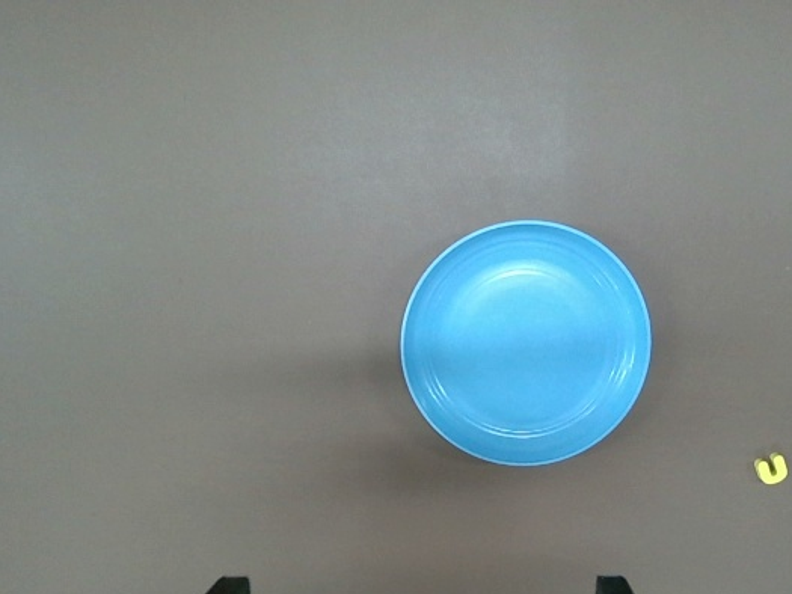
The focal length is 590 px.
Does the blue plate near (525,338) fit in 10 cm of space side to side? no
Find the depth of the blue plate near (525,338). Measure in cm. approx. 48 cm
